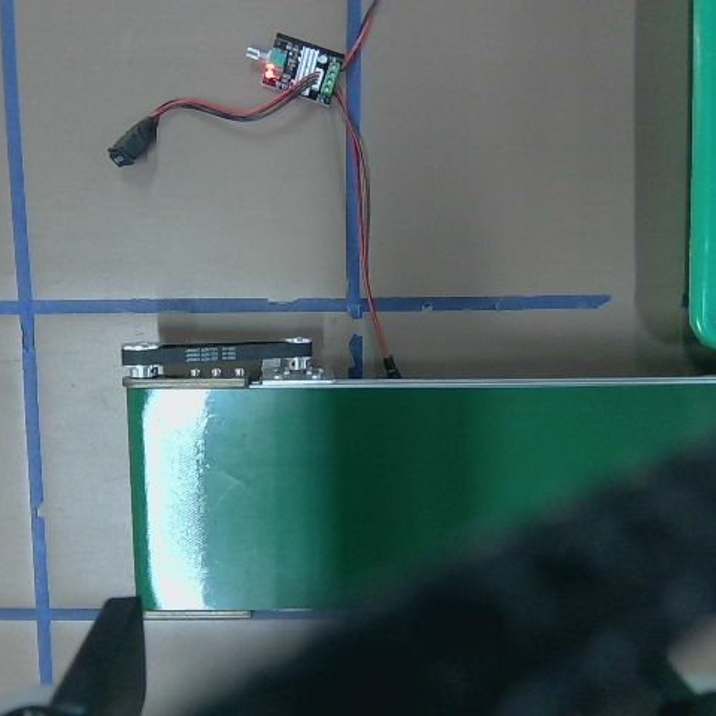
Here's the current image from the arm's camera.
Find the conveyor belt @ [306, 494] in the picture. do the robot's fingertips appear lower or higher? lower
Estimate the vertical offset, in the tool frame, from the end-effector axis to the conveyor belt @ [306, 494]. down by 0.061 m
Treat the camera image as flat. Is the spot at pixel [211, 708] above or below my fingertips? below
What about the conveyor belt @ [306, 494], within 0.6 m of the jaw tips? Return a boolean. true
